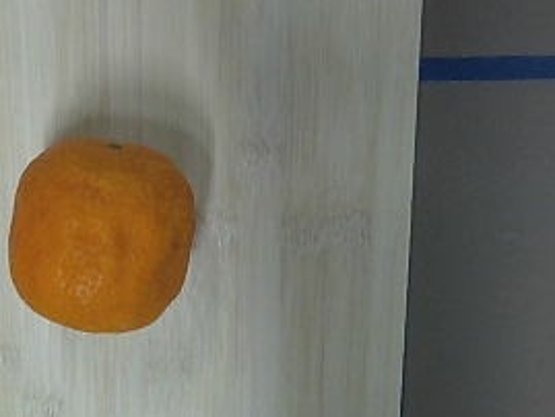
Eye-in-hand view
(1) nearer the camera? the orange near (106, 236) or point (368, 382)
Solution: the orange near (106, 236)
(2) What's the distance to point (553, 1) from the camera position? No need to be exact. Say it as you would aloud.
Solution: four hundred five millimetres
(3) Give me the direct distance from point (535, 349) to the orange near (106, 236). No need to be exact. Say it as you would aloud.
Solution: two hundred twelve millimetres
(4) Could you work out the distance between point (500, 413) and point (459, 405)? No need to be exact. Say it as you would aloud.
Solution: nineteen millimetres
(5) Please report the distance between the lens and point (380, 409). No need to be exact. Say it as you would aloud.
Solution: four hundred thirty-seven millimetres
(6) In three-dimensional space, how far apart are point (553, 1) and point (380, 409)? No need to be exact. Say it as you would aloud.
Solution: one hundred ninety millimetres
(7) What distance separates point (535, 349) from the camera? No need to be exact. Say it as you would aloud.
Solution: four hundred forty-three millimetres
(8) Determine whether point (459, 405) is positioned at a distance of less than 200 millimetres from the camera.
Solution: no
